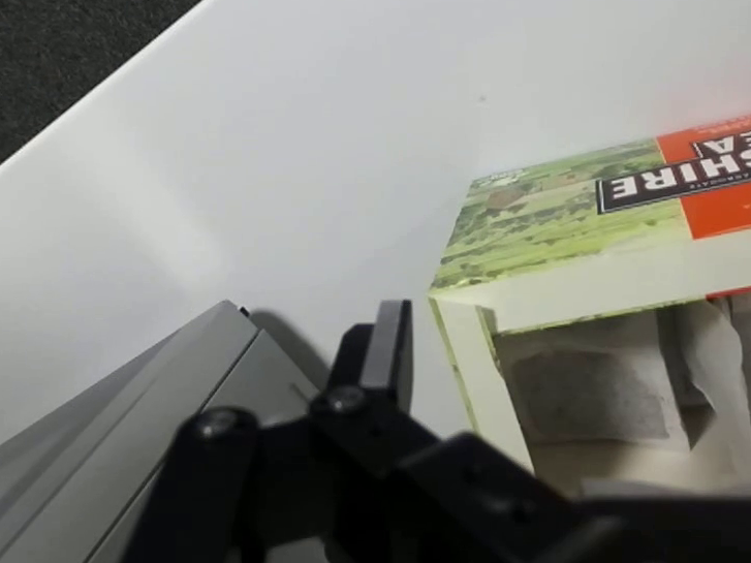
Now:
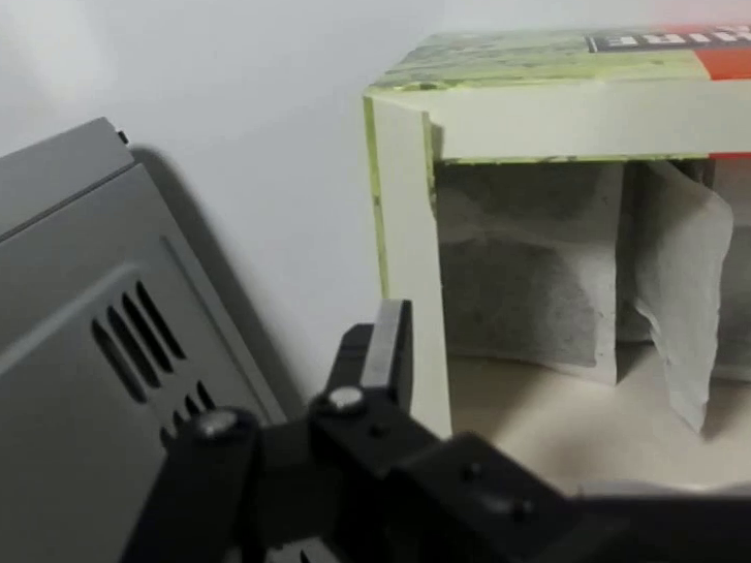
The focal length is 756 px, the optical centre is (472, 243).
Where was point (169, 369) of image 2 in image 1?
hidden
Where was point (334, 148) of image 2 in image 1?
[413, 283]
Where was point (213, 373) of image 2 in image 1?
hidden
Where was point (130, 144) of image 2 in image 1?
[251, 312]
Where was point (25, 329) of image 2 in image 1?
hidden
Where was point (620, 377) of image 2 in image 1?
[692, 444]
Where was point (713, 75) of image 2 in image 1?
[694, 234]
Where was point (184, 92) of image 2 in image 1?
[285, 264]
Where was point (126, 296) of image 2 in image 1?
hidden
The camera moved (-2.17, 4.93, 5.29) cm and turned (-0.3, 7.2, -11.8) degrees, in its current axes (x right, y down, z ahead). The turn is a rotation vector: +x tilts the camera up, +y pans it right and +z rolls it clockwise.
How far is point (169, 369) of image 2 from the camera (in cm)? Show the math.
Same point in image 1: hidden, so can't triangulate
Estimated depth ≈ 29.8 cm
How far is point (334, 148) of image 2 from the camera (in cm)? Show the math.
Same point in image 1: (413, 283)
Lens distortion: small
Corrected for the turn = (413, 283) rotated by (0.3, -7.2, 11.8) degrees = (310, 257)
Disparity in y = 257 − 148 = 109 px
Pixels from centre = 257 − 243 = 14 px
Depth = (focal length × move down − pixels from centre × move ahead) / disparity = (756 × 4.93 − 14 × 5.29) / 109 = (3727.08 − 74.06) / 109 = 3653.02 / 109 = 33.5 cm
